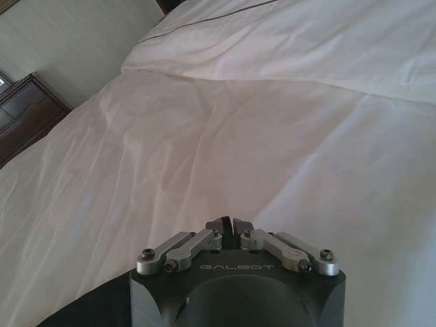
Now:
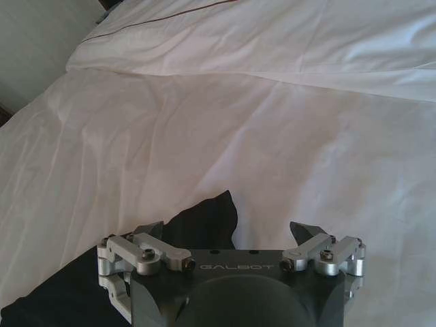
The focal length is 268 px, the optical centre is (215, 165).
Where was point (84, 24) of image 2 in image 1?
[144, 28]
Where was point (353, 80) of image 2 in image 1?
out of view
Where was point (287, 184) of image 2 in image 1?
[385, 252]
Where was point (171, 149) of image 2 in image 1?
[217, 170]
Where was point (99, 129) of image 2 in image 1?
[141, 135]
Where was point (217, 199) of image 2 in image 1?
hidden
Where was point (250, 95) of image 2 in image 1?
[324, 109]
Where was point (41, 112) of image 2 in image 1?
[92, 111]
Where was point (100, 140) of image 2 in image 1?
[140, 148]
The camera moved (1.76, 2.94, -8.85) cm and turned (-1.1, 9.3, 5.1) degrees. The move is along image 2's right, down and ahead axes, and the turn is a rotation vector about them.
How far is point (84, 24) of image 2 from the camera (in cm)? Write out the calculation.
Same point in image 1: (144, 28)
Lens distortion: small
Without the rotation = (144, 28) rotated by (1.1, -9.3, -5.1) degrees = (81, 22)
Disparity in x = 81 - 84 = -3 px, too small to triangulate
Depth by eye ≈ 296.9 cm
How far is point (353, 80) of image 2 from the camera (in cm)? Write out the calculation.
Same point in image 1: out of view, so can't triangulate
Depth by eye ≈ 33.6 cm
